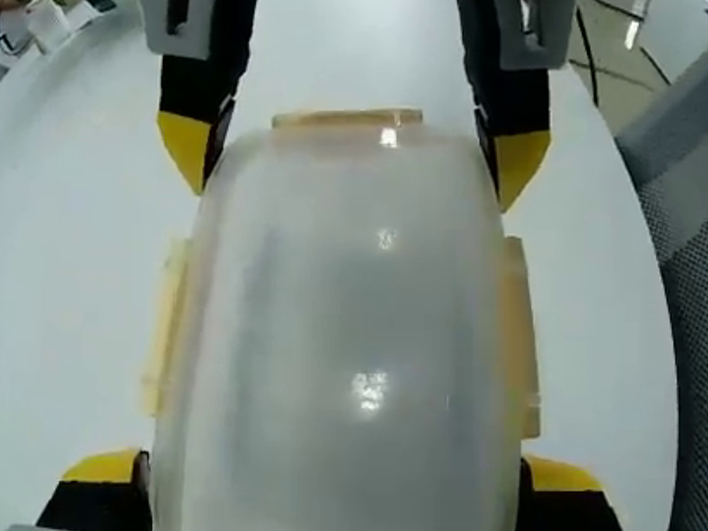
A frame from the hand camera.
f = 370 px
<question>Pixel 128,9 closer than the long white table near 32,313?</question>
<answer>No.</answer>
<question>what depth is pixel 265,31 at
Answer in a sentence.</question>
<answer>I'd estimate 12.6 in.</answer>
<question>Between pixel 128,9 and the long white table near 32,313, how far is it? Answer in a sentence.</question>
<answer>It comes to 22.8 in.</answer>
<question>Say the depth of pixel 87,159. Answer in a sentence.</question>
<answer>Its depth is about 10.3 in.</answer>
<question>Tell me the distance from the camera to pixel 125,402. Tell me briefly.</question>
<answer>Somewhere near 6.5 in.</answer>
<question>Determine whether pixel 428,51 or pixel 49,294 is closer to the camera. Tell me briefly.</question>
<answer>Going with pixel 49,294.</answer>
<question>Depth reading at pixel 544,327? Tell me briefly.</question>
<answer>6.6 in, roughly.</answer>
